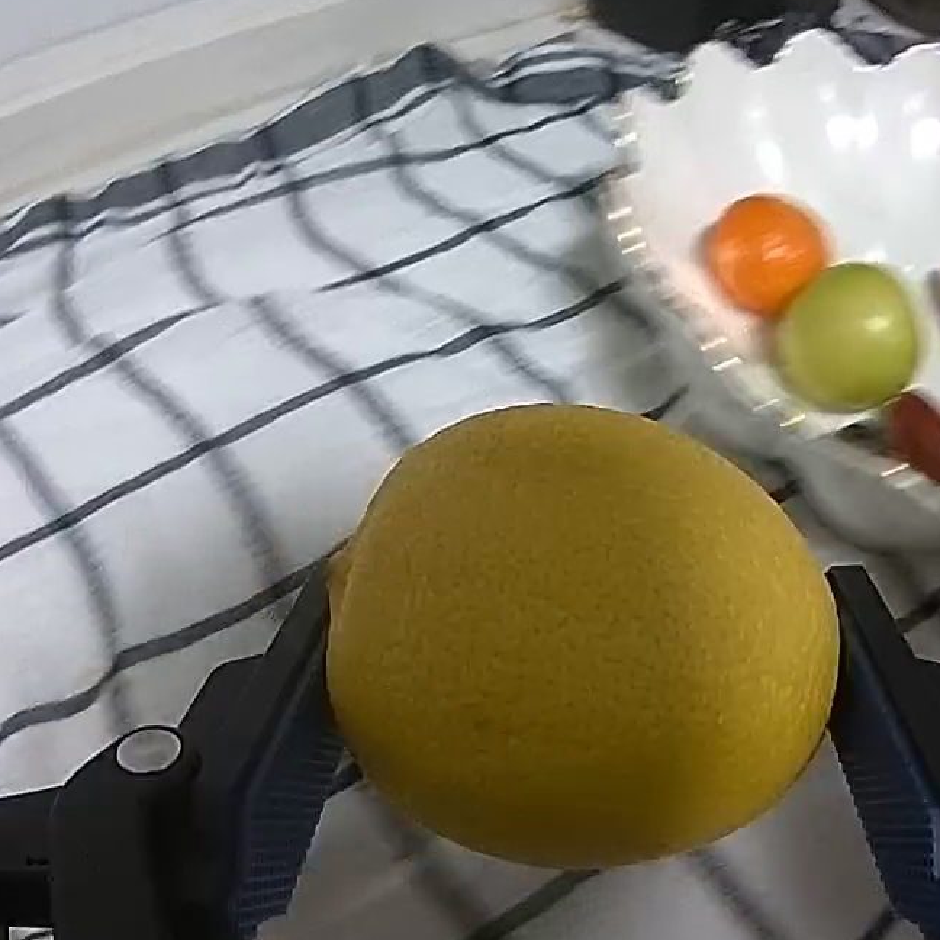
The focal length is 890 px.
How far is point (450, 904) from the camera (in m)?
0.18
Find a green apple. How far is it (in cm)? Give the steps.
Pixel: (847, 335)
Opposite edges: (801, 290), (903, 392)
Apparent size = √((903 − 801)² + (392 − 290)²) = 144 px
Physical size ≈ 4.7 cm
Depth = focal length × physical size ÷ apparent size = 890 × 4.7 ÷ 144 = 29.0 cm
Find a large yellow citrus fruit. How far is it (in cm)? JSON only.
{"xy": [582, 637], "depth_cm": 8.0}
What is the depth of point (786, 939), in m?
0.18
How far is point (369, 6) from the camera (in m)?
0.46
